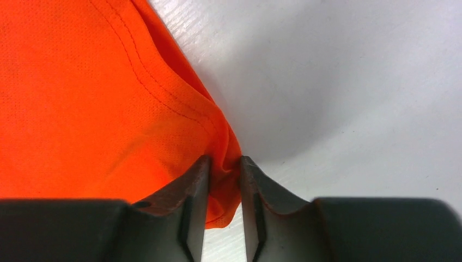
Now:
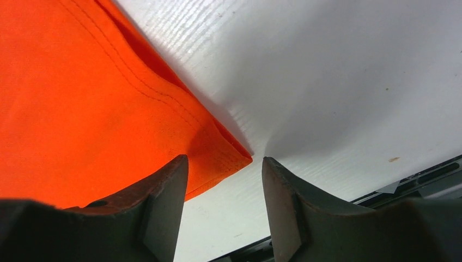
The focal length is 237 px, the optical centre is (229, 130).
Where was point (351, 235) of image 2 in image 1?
on the gripper
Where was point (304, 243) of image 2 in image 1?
on the gripper
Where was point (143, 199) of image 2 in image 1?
on the gripper
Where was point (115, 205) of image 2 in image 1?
on the gripper
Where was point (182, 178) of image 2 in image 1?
on the gripper
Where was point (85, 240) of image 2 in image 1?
on the gripper
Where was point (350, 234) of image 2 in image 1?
on the gripper
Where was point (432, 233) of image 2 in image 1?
on the gripper
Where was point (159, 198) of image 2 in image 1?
on the gripper
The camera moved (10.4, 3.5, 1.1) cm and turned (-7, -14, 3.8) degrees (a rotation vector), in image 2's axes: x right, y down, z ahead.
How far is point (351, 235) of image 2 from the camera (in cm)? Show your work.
Same point in image 1: it moves with the camera, so can't triangulate
Depth by eye ≈ 4.7 cm
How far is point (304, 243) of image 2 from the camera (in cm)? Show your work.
Same point in image 1: it moves with the camera, so can't triangulate
Depth by eye ≈ 6.5 cm
